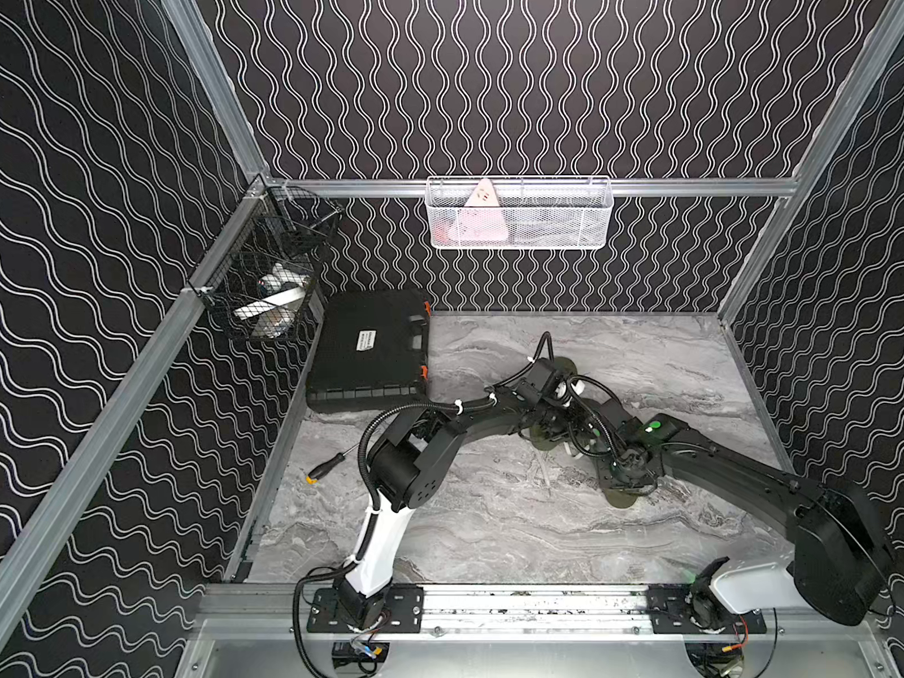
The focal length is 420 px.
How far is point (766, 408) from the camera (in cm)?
109.1
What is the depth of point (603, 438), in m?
0.698
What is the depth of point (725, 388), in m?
1.074
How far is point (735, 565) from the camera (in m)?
0.629
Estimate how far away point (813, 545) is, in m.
0.423
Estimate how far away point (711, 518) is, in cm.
86.7
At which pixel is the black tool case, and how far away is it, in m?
(373, 350), 1.059 m
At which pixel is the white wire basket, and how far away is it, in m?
(455, 224), 0.894 m
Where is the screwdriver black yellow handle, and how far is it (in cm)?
(312, 478), 90.5 cm
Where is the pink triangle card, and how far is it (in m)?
(478, 220), 0.884 m
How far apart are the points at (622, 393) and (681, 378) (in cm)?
17.1
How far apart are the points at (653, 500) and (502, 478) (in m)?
0.326
